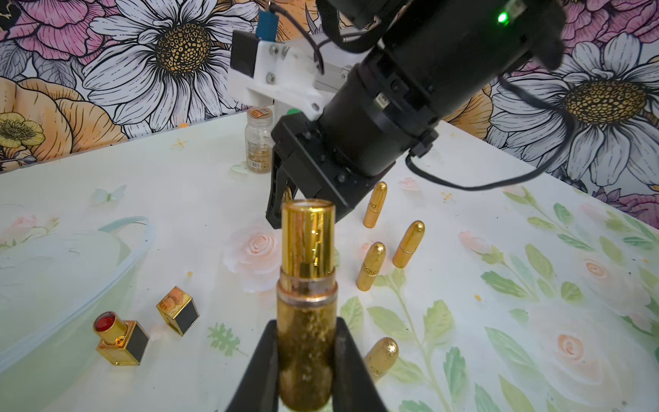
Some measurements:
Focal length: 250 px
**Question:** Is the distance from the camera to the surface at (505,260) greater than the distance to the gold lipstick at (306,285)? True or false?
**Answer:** True

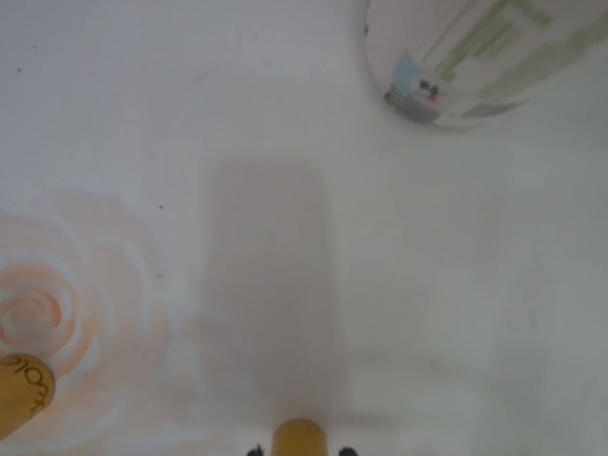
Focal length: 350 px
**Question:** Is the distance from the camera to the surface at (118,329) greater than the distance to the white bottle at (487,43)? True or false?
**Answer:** True

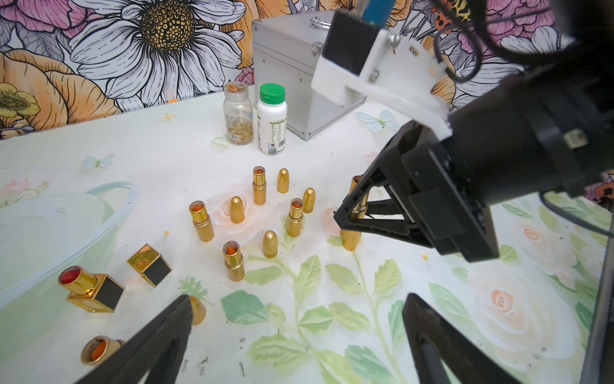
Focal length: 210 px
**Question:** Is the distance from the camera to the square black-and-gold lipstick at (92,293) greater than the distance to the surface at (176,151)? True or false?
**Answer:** False

